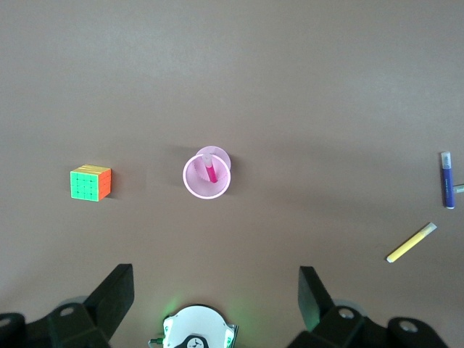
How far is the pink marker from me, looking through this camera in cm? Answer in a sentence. The camera is separated from the pink marker by 51.2 cm.
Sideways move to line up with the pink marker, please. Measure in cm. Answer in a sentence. I need to move sideways to line up with the pink marker, and the move is 3.9 cm left.
